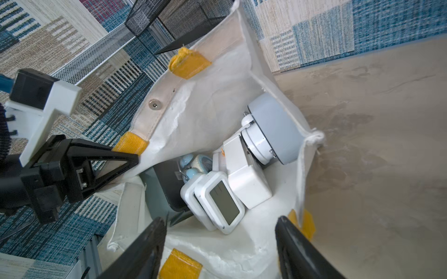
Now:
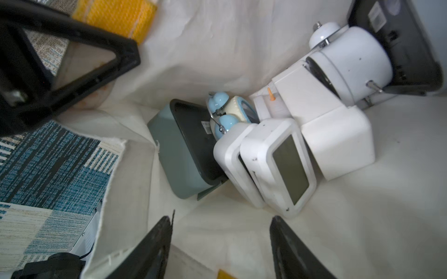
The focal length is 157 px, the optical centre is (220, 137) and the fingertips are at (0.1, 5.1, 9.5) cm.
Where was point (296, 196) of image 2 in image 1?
[231, 219]
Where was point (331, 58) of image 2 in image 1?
[250, 135]
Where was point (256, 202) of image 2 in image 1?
[207, 224]
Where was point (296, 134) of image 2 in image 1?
[225, 180]
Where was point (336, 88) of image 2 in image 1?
[253, 152]
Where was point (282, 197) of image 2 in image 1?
[219, 219]
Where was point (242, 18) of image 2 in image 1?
[197, 130]
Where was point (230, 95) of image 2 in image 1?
[195, 155]
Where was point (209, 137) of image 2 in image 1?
[180, 182]
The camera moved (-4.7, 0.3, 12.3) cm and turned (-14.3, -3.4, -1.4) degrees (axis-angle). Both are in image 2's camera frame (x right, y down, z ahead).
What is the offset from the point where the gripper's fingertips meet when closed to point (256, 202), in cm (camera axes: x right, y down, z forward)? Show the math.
In image 1: (207, 224)
Lens distortion: small
Without the rotation = (207, 224) rotated by (14.3, 3.4, 1.4) degrees = (216, 178)
Parallax in x = 216 − 256 = -40 px
Pixels from centre = 216 − 220 = -4 px
Depth = (focal length × move right − pixels from centre × move ahead) ÷ parallax = (157 × (-4.7) − (-4) × 12.3) ÷ (-40) = (-737.9 − (-49.2)) ÷ (-40) = -688.7 ÷ (-40) = 17.2 cm
Right of the camera ≈ 3.9 cm
Down from the camera ≈ 6.6 cm
From the fingertips = (right, down, depth) − fingertips = (3.9, 6.6, 17.2) − (0.1, 5.1, 9.5) = (3.8, 1.5, 7.7) cm
Between the fingers? no
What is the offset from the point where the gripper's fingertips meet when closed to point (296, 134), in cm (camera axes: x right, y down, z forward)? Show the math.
In image 1: (225, 180)
Lens distortion: small
Without the rotation = (225, 180) rotated by (14.3, 3.4, 1.4) degrees = (234, 140)
Parallax in x = 234 − 296 = -62 px
Pixels from centre = 234 − 220 = 14 px
Depth = (focal length × move right − pixels from centre × move ahead) ÷ parallax = (157 × (-4.7) − 14 × 12.3) ÷ (-62) = (-737.9 − 172.2) ÷ (-62) = -910.1 ÷ (-62) = 14.7 cm
Right of the camera = (x − centre x) × depth ÷ focal length = (296 − 220) × 14.7 ÷ 157 = 7.1 cm
Down from the camera = (y − centre y) × depth ÷ focal length = (134 − 137) × 14.7 ÷ 157 = -0.3 cm
From the fingertips = (right, down, depth) − fingertips = (7.1, -0.3, 14.7) − (0.1, 5.1, 9.5) = (7.0, -5.4, 5.2) cm
Between the fingers? no
